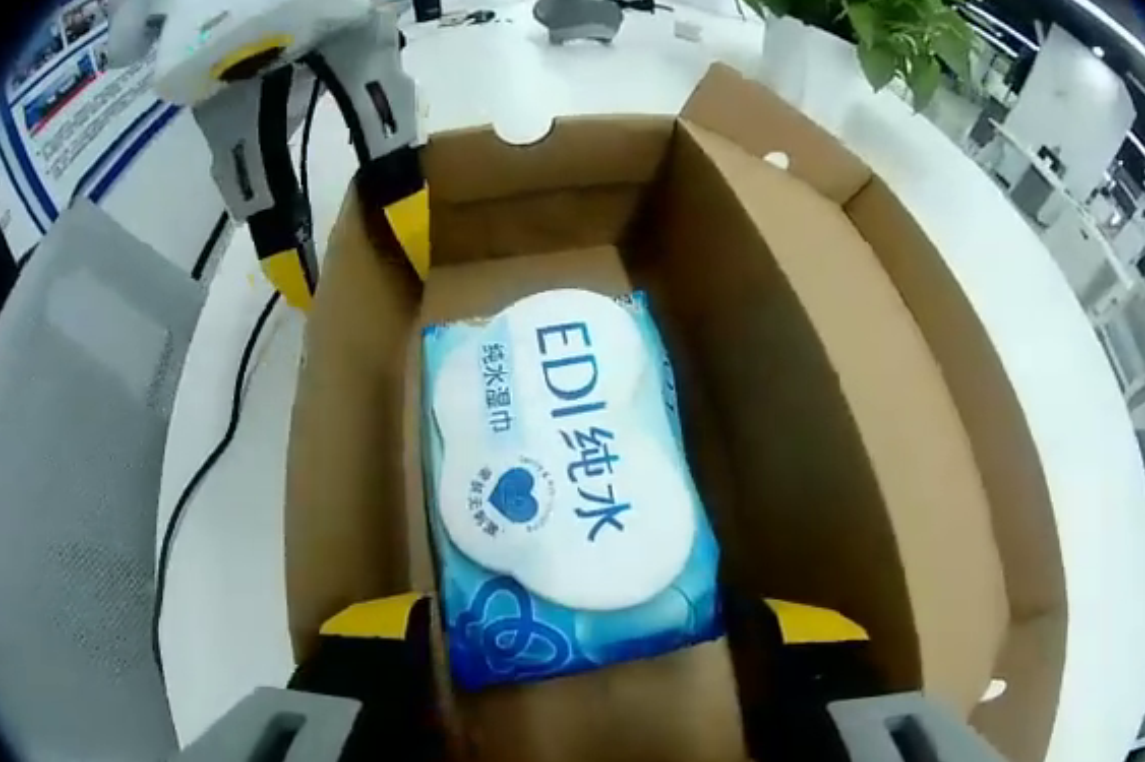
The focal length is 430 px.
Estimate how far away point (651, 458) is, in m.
0.126
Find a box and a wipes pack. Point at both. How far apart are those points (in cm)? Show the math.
Box: at (861, 454), depth ≈ 10.0 cm
Wipes pack: at (576, 547), depth ≈ 11.4 cm
Gap across the image ≈ 8.2 cm
Depth gap = 11.4 - 10.0 = 1.4 cm
Straight-line distance = √(gap across the image² + depth gap²) = √(8.2² + 1.4²) = 8.3 cm
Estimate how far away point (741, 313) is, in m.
0.148
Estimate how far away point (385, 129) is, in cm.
13.2
